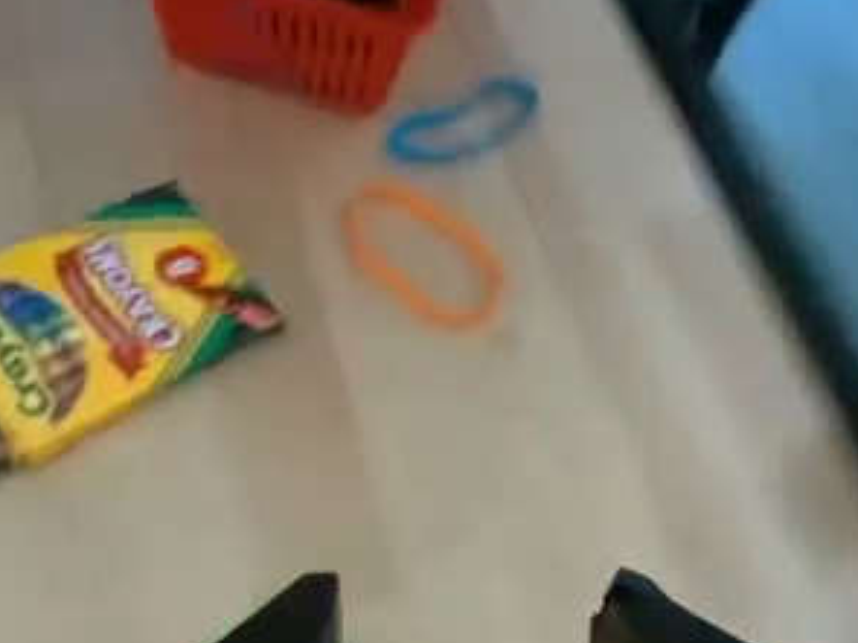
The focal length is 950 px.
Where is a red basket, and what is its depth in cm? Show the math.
Location: (263, 33)
Edges: (158, 16), (434, 16)
Apparent size = 434 − 158 = 276 px
Physical size ≈ 10.3 cm
Distance from the camera = focal length × physical size / apparent size = 950 × 10.3 / 276 = 35.5 cm
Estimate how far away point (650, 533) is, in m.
0.316
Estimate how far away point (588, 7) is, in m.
0.435
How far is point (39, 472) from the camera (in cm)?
28.3
